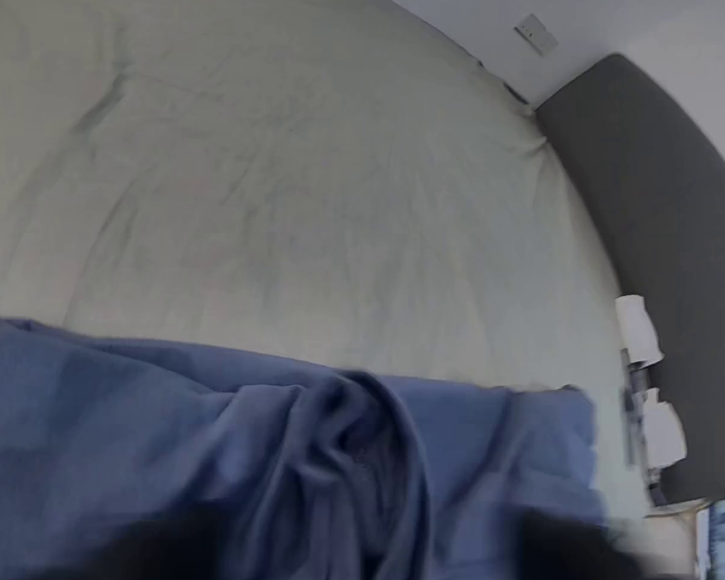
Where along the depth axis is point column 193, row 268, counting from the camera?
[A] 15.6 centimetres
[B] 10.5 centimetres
[A] 15.6 centimetres
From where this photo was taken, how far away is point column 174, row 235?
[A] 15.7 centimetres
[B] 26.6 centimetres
[A] 15.7 centimetres
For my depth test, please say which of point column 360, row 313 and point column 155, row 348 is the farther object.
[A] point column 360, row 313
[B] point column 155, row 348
[A] point column 360, row 313
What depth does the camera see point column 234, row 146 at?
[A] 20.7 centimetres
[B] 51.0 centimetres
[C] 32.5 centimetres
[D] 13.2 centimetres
[A] 20.7 centimetres
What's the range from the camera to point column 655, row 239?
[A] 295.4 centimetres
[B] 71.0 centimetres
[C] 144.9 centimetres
[B] 71.0 centimetres
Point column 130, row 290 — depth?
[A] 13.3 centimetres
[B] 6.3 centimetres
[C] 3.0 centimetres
[A] 13.3 centimetres
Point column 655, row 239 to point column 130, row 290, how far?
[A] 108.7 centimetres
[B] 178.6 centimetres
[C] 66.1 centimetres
[A] 108.7 centimetres
